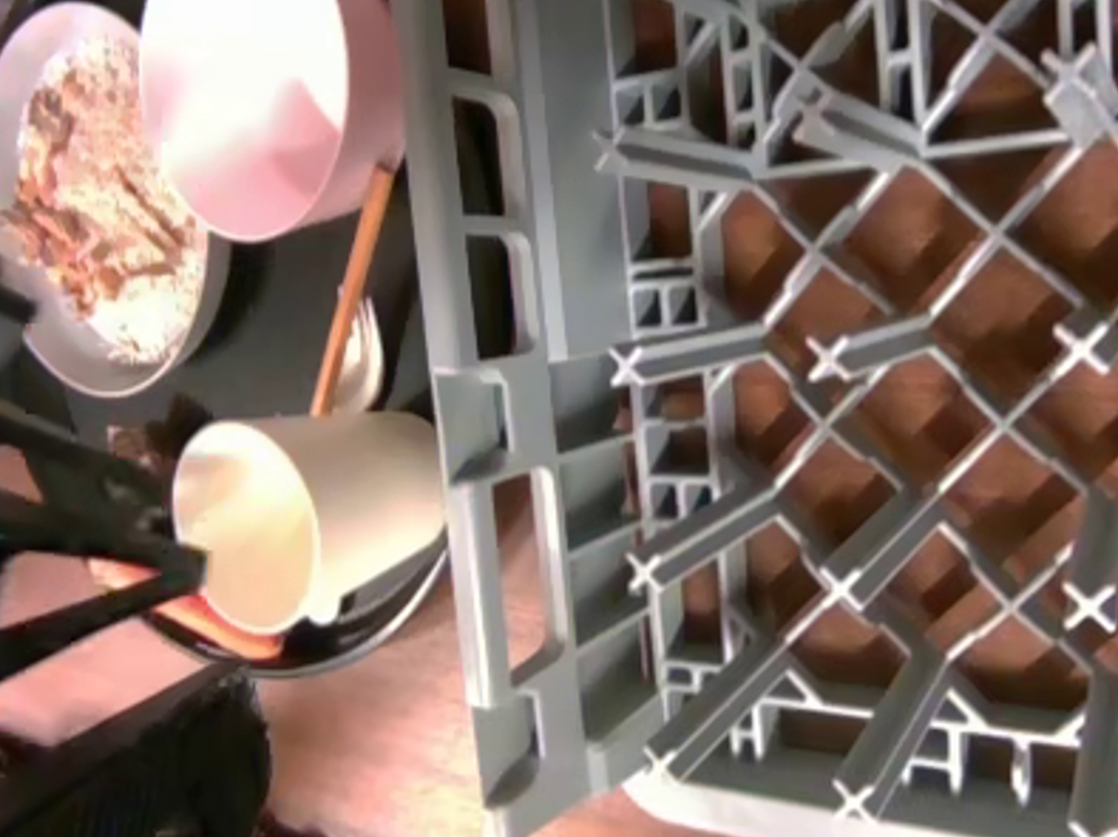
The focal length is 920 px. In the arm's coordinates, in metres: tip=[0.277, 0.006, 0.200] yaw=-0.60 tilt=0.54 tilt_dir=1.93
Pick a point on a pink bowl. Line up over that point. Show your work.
Pink bowl: at (251, 55)
Where the gripper would land: (992, 431)
Error right in the picture ~ -0.308 m
Error up in the picture ~ 0.132 m
Picture right, in the arm's axes = (cos(yaw), sin(yaw)) = (cos(-0.60), sin(-0.60)) = (0.825, -0.565)
Picture up, in the arm's axes = (-sin(yaw), cos(yaw)) = (0.565, 0.825)
Move = error right * picture right + error up * picture up = -0.308 * (0.825, -0.565) + 0.132 * (0.565, 0.825) = (-0.180, 0.283) m
Target = tip + move = (0.277, 0.006) + (-0.180, 0.283) = (0.097, 0.289) m
Distance to move = sqrt((-0.180)**2 + 0.283**2) = 0.335 m
Lined up to begin with (within 0.02 m)? 0.335 >= 0.02, so no
